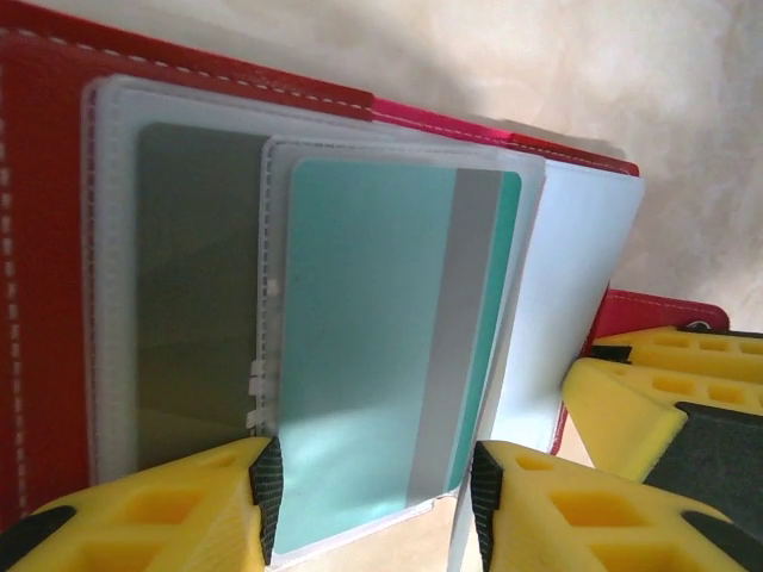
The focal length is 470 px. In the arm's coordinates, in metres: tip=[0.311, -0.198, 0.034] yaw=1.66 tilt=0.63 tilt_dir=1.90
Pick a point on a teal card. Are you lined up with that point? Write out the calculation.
Teal card: pixel (370, 344)
Where the gripper would land if lowered vertically: (350, 436)
Gap right in the image ≈ 0.004 m
Gap up in the image ≈ 0.021 m
Image right, in the arm's axes = (cos(yaw), sin(yaw)) = (cos(1.66), sin(1.66)) = (-0.089, 0.996)
Image up, in the arm's axes = (-sin(yaw), cos(yaw)) = (-0.996, -0.089)
Move = gap right × image right + gap up × image up = 0.004 × (-0.089, 0.996) + 0.021 × (-0.996, -0.089) = (-0.021, 0.002) m
New position = tip + move = (0.311, -0.198) + (-0.021, 0.002) = (0.290, -0.196) m
Distance to move = √((-0.021)² + 0.002²) = 0.021 m
Lined up (within 0.02 m)? 0.021 ≥ 0.02, so no
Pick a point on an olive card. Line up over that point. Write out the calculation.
Olive card: pixel (197, 297)
Where the gripper would land if lowered vertically: (350, 436)
Gap right in the image ≈ -0.029 m
Gap up in the image ≈ 0.037 m
Image right, in the arm's axes = (cos(yaw), sin(yaw)) = (cos(1.66), sin(1.66)) = (-0.089, 0.996)
Image up, in the arm's axes = (-sin(yaw), cos(yaw)) = (-0.996, -0.089)
Move = gap right × image right + gap up × image up = -0.029 × (-0.089, 0.996) + 0.037 × (-0.996, -0.089) = (-0.034, -0.032) m
New position = tip + move = (0.311, -0.198) + (-0.034, -0.032) = (0.277, -0.230) m
Distance to move = √((-0.034)² + (-0.032)²) = 0.047 m
Lined up before moving (within 0.02 m)? 0.047 ≥ 0.02, so no
